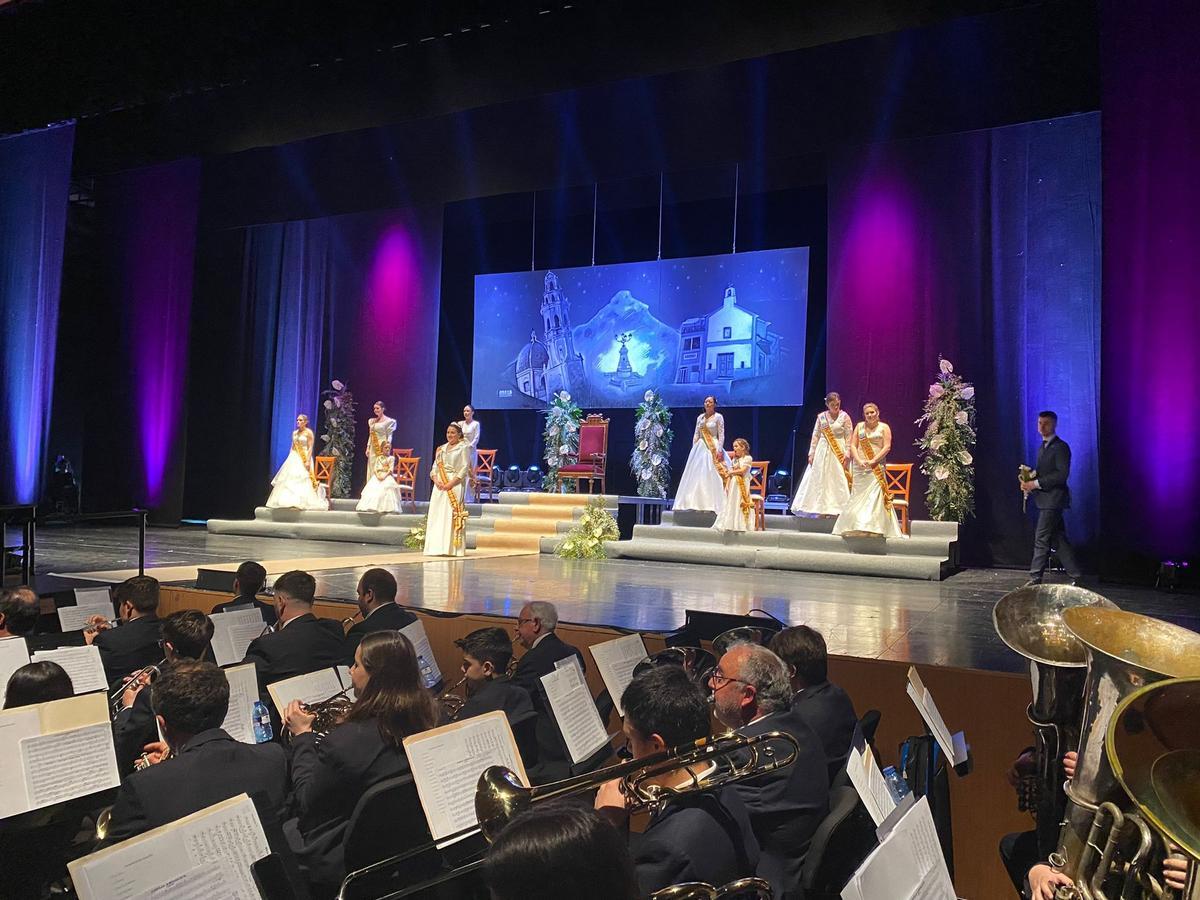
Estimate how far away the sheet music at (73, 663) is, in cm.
318.9
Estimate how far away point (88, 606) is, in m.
4.504
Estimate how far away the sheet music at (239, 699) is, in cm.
282.0
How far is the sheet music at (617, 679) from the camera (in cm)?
318.0
